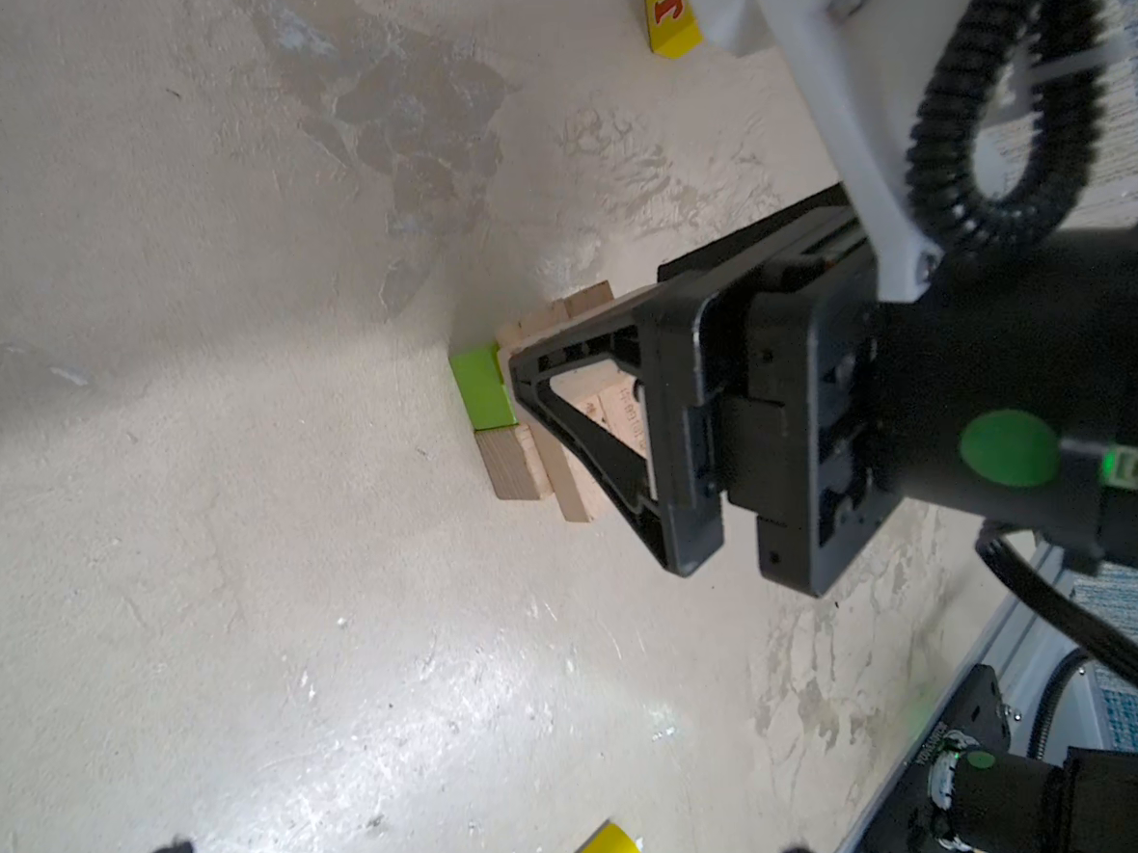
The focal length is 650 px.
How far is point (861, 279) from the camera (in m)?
0.126
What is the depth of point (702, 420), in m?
0.139
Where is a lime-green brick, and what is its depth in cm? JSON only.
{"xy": [474, 364], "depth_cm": 25.0}
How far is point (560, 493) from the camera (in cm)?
24.7
